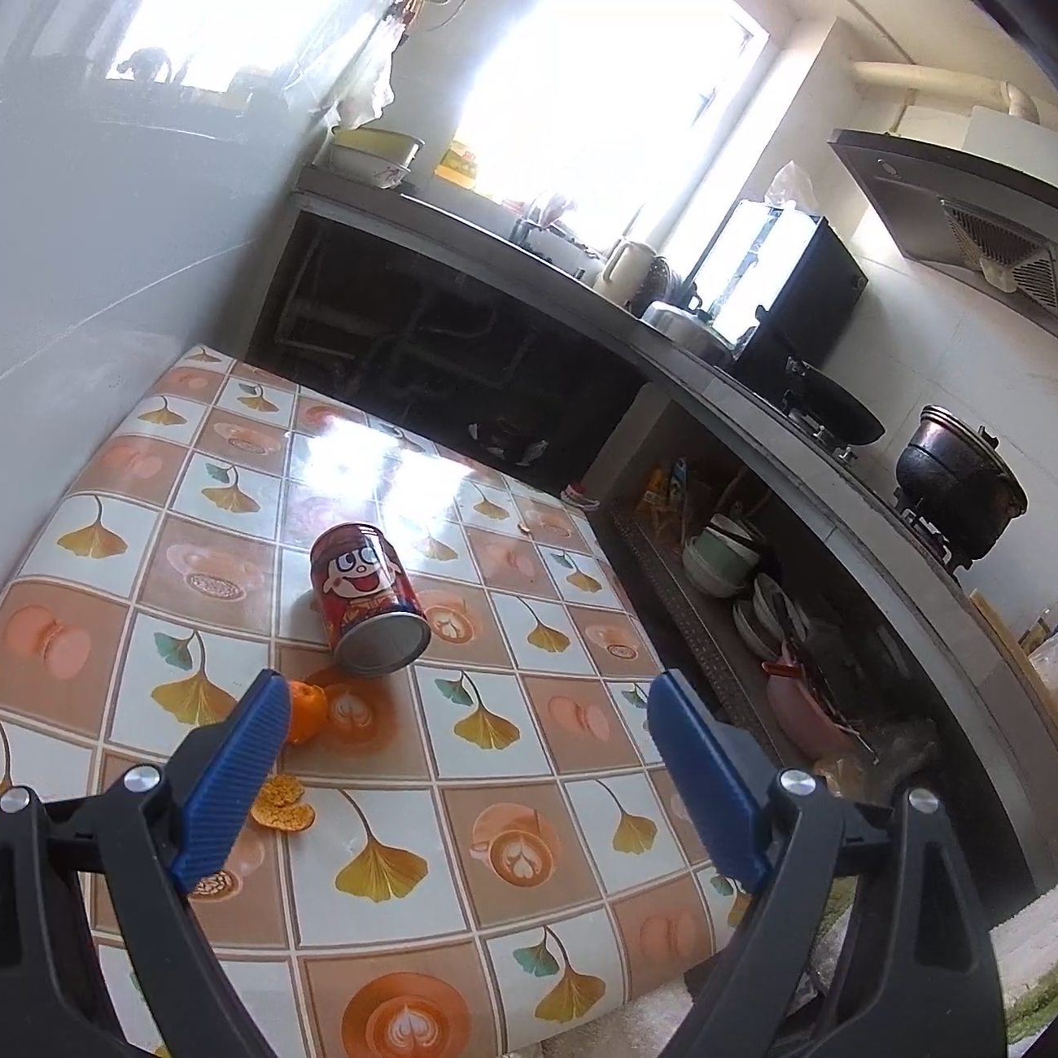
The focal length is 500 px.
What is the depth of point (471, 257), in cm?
104.3
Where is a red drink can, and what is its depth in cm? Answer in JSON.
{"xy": [374, 622], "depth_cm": 29.0}
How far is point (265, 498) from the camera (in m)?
0.416
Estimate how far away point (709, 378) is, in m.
0.933
